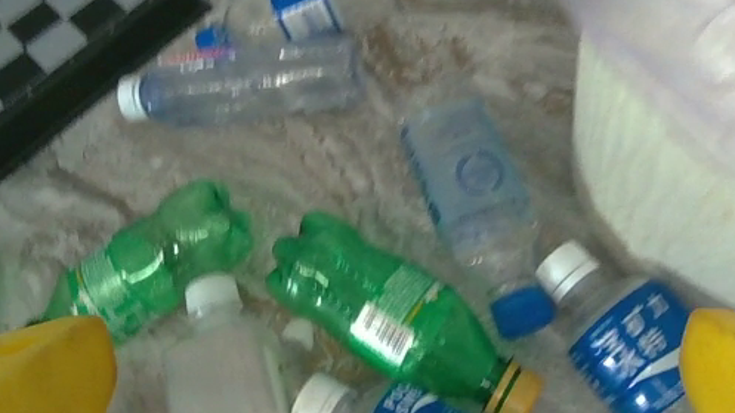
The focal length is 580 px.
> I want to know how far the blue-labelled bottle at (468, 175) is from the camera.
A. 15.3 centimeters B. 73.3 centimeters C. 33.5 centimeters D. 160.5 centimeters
C
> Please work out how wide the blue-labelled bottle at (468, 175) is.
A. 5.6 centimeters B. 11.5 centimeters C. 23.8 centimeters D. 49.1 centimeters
A
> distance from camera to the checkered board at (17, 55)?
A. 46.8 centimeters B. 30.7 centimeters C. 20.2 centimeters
A
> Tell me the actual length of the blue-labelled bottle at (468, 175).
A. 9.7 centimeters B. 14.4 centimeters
B
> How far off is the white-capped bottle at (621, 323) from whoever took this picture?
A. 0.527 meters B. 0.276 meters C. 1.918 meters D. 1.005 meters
B
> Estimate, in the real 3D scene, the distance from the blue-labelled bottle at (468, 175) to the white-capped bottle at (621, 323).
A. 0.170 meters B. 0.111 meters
B
